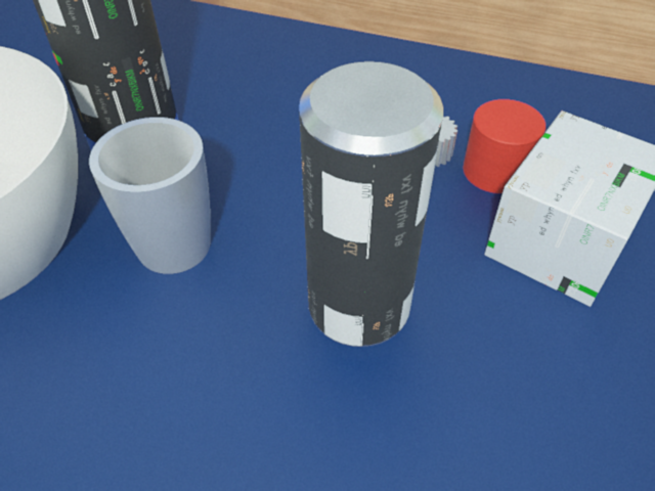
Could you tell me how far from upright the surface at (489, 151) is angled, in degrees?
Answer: 0°
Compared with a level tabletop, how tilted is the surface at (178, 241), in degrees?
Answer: 84°
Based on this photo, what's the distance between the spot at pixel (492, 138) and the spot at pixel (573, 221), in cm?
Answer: 8cm
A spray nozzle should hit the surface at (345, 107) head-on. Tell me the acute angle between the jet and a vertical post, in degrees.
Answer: 0°
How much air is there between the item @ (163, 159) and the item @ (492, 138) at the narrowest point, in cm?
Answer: 16cm
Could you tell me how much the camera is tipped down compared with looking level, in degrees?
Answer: 50°
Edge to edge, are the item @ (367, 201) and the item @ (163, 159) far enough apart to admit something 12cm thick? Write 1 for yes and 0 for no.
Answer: 0
